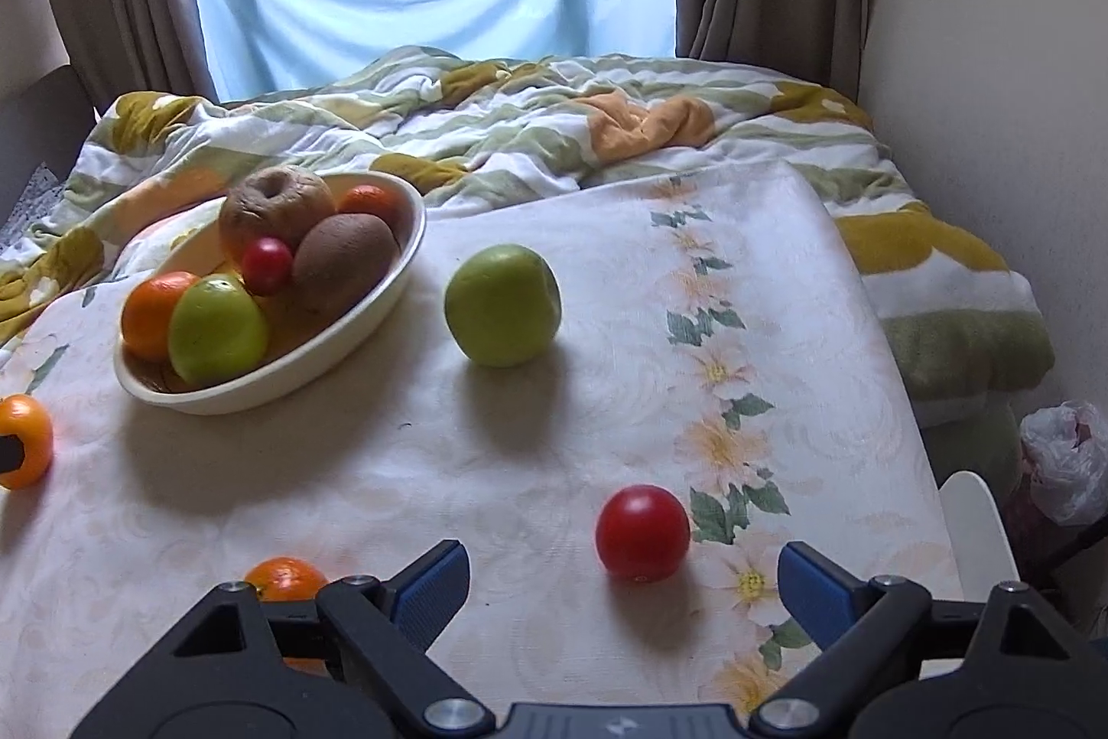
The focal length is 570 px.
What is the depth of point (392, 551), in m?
0.187
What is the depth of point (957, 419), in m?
0.451
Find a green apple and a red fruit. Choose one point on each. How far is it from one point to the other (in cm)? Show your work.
Green apple: pixel (502, 305), depth ~ 21.5 cm
Red fruit: pixel (641, 532), depth ~ 17.0 cm
Difference in the image plane ~ 9.3 cm
Depth difference = 21.5 - 17.0 = 4.5 cm
Distance = sqrt(difference in the image plane**2 + depth difference**2) = sqrt(9.3**2 + 4.5**2) = 10.3 cm
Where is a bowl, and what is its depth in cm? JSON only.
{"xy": [359, 327], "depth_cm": 22.8}
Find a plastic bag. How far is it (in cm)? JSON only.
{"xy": [1070, 459], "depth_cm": 49.9}
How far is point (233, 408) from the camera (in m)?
0.211
